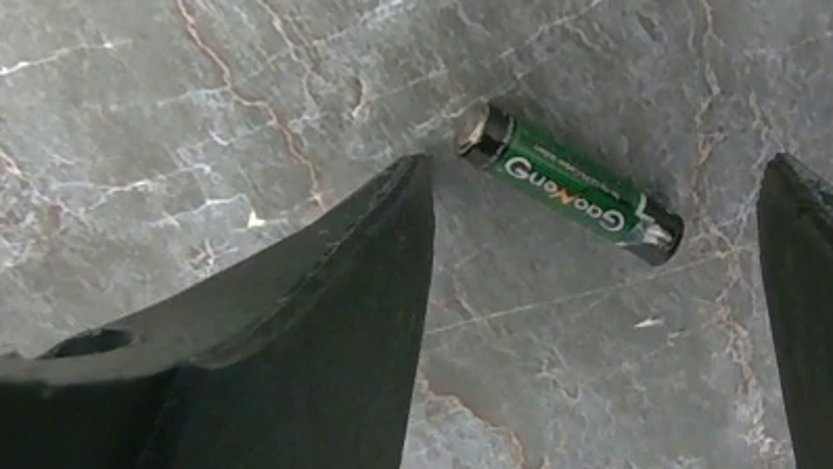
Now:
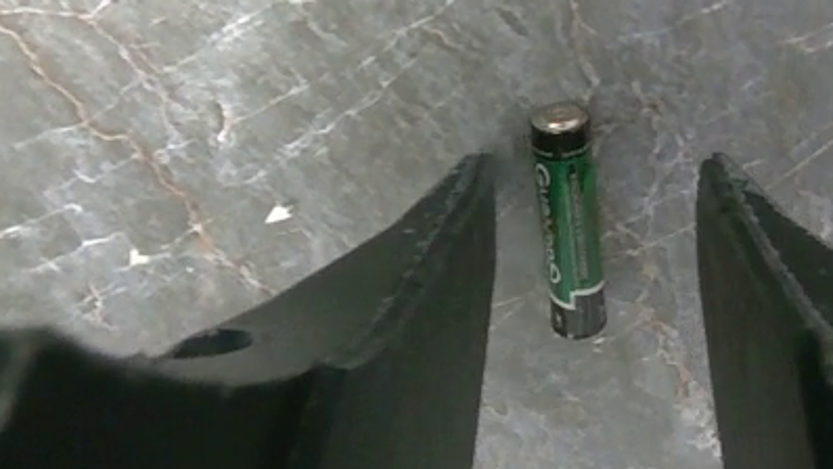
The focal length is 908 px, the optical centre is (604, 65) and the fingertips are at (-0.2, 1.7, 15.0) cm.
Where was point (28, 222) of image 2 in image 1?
[157, 178]
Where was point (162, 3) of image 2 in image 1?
out of view
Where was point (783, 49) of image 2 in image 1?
out of view
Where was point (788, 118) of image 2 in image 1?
out of view
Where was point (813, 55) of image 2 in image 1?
out of view
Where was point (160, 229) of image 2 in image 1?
[281, 195]
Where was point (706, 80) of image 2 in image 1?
[817, 99]
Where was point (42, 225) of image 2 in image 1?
[170, 181]
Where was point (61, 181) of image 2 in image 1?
[195, 140]
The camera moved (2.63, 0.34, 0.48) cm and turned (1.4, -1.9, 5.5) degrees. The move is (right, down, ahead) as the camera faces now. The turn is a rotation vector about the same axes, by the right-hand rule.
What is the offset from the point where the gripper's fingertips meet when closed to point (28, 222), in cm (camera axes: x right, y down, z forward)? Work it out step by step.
Same point in image 1: (157, 178)
Lens distortion: small
With the camera's turn undone = (157, 178) rotated by (-1.4, 1.9, -5.5) degrees = (206, 239)
Shift in x = 206 - 28 = 178 px
Pixels from centre = 206 - 604 = -398 px
Depth = (focal length * move right - pixels from centre * move ahead) / shift = (908 * 2.63 - (-398) * 0.48) / 178 = (2388.04 - (-191.04)) / 178 = 2579.08 / 178 = 14.5 cm
Right of the camera = (x - centre x) * depth / focal length = (28 - 604) * 14.5 / 908 = -9.2 cm
Down from the camera = (y - centre y) * depth / focal length = (222 - 65) * 14.5 / 908 = 2.5 cm
From the fingertips = (right, down, depth) - fingertips = (-9.2, 2.5, 14.5) - (-0.2, 1.7, 15.0) = (-9.0, 0.8, -0.5) cm
Would the fingertips close on that exact spot? no
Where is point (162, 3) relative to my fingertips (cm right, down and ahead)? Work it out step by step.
Same point in image 1: out of view, so can't triangulate
Depth: about 13.2 cm
Right of the camera = (x - centre x) * depth / focal length = (162 - 604) * 13.2 / 908 = -6.4 cm
Down from the camera = (y - centre y) * depth / focal length = (3 - 65) * 13.2 / 908 = -0.9 cm
From the fingertips = (right, down, depth) - fingertips = (-6.4, -0.9, 13.2) - (-0.2, 1.7, 15.0) = (-6.2, -2.6, -1.8) cm
Would the fingertips close on that exact spot? no
